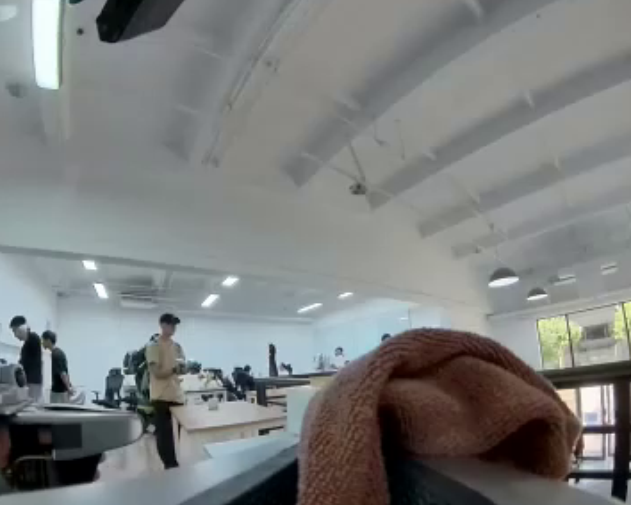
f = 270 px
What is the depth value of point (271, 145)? approx. 10.9 feet
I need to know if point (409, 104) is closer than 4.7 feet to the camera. no
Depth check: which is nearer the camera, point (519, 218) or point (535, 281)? point (519, 218)
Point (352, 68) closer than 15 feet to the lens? yes
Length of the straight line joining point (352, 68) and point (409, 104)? approx. 2.6 feet
